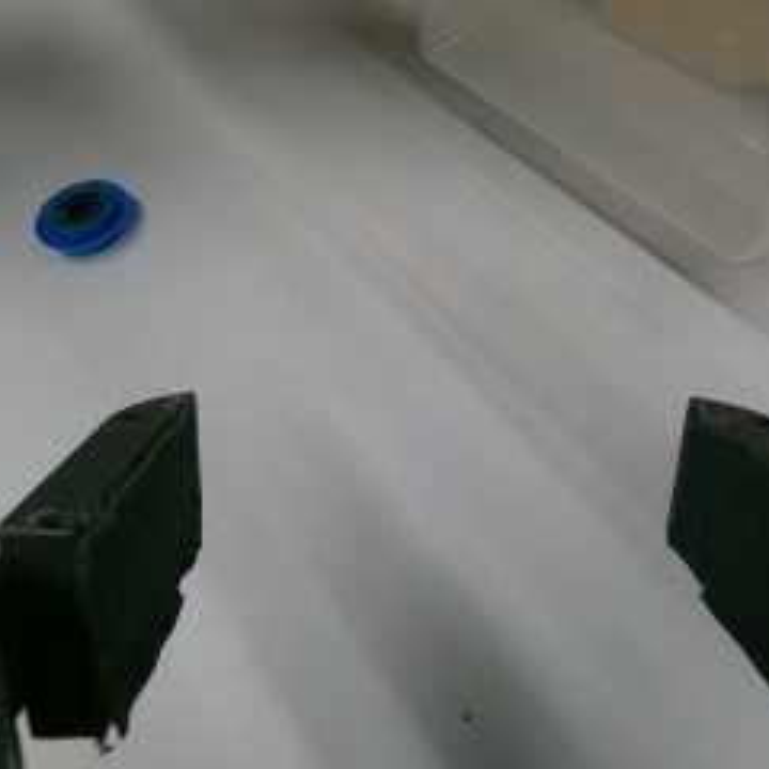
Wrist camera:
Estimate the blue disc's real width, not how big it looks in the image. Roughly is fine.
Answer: ~1 in
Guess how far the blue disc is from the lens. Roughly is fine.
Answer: ~8 in
